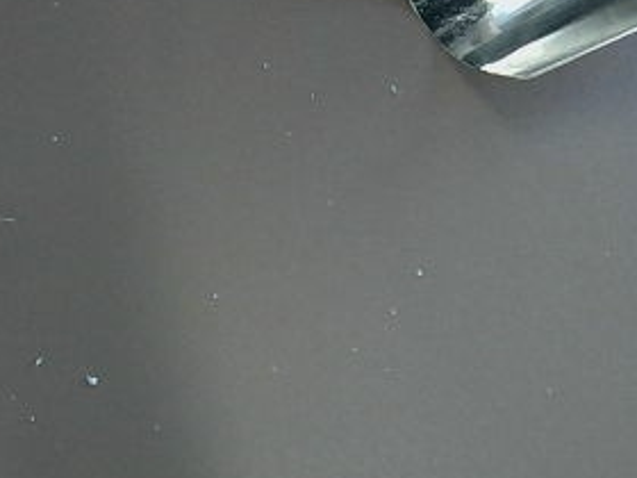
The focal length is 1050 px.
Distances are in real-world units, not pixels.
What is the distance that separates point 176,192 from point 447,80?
0.321ft

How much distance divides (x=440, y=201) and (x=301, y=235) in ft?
0.16

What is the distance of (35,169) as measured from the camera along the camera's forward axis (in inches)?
13.94

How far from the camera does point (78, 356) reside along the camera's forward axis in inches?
14.15

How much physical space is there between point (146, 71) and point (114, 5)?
0.02 m

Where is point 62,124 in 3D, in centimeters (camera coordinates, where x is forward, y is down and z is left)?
(35.3, -3.8, 8.5)

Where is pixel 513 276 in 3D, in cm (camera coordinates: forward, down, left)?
(35.6, 1.3, -6.6)

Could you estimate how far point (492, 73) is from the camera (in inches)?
13.81

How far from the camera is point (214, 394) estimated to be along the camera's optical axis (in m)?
0.36

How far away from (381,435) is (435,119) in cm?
11.0

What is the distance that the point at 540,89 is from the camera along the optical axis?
35.1 centimetres

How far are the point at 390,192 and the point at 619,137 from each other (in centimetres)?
7.9

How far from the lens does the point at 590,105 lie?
1.153 feet

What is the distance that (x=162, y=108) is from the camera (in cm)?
35.2

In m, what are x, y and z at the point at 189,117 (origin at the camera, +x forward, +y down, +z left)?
(0.352, -0.041, 0.043)

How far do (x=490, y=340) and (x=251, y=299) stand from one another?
0.271ft

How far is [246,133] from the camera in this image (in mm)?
353

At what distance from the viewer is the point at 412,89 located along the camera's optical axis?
1.153ft
